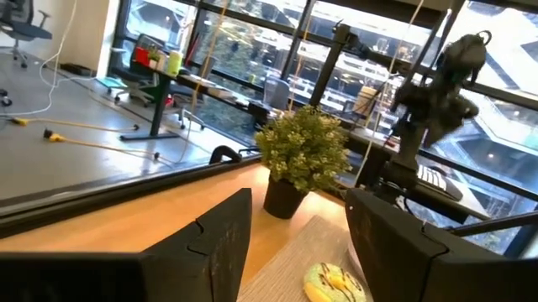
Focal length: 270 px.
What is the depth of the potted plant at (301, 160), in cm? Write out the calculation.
Physical span ~ 14.2 cm
Edges: (265, 165), (346, 156)
Span in the image = sqrt((346 - 265)**2 + (165 - 156)**2) = 81 px
Depth = focal length * physical span / span in the image = 270 * 14.2 / 81 = 47.3 cm
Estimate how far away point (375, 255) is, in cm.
8.1
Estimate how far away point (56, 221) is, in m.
0.333
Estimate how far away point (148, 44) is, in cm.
281.4
